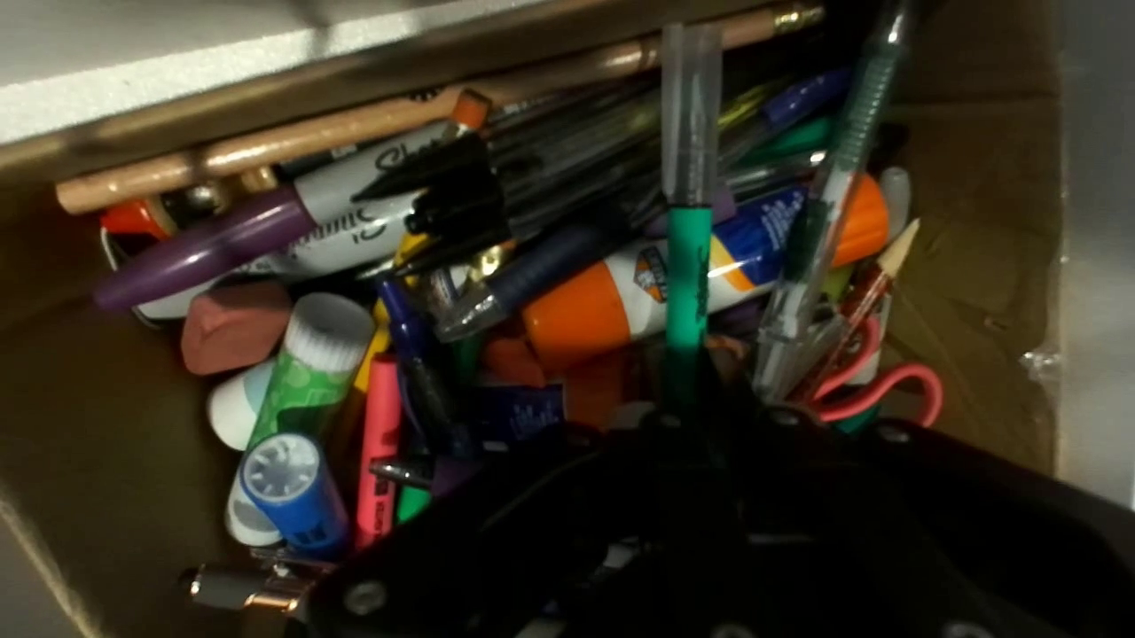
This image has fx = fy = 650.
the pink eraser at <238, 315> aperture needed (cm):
3
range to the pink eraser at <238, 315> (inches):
6
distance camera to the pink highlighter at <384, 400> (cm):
17
